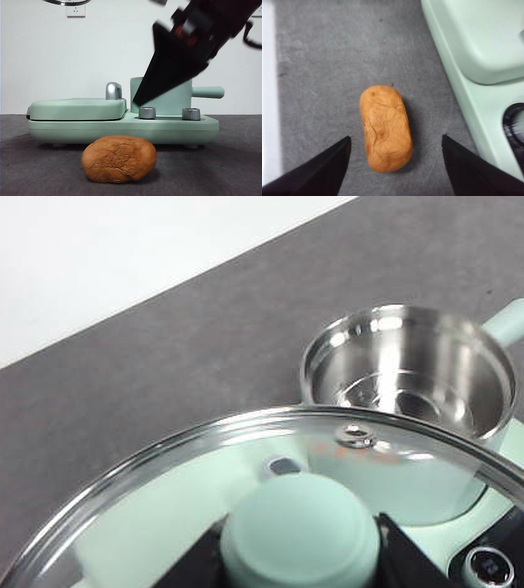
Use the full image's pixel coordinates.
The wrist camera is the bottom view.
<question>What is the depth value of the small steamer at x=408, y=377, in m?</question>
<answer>0.466 metres.</answer>
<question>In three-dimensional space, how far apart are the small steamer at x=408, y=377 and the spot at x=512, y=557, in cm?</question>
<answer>15.8 centimetres.</answer>
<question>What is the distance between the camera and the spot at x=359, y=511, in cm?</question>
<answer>11.0 centimetres.</answer>
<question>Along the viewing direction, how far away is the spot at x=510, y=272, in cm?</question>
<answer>71.7 centimetres.</answer>
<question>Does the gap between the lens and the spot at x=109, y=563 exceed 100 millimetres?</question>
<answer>Yes.</answer>
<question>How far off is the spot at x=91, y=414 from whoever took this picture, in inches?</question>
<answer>24.4 inches.</answer>
